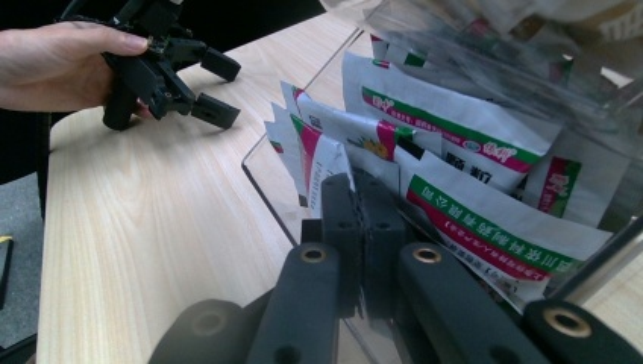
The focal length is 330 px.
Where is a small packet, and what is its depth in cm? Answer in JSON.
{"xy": [496, 143], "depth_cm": 9.4}
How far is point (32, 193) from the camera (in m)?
1.411
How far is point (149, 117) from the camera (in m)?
0.358
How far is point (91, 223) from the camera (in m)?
0.264
